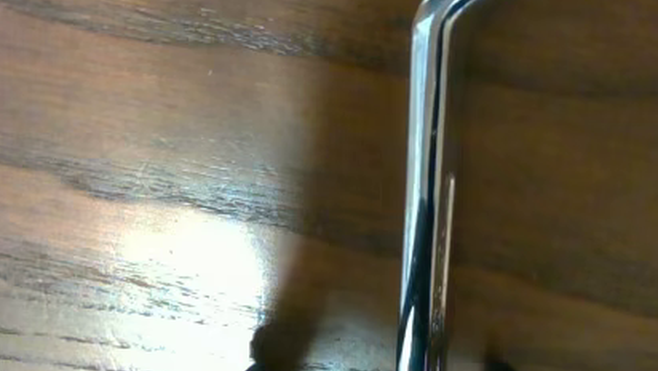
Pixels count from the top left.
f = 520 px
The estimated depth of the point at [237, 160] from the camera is 85 millimetres.
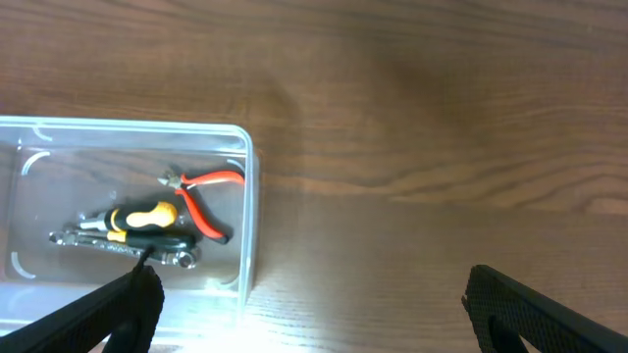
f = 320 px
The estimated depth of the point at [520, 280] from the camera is 350 millimetres.
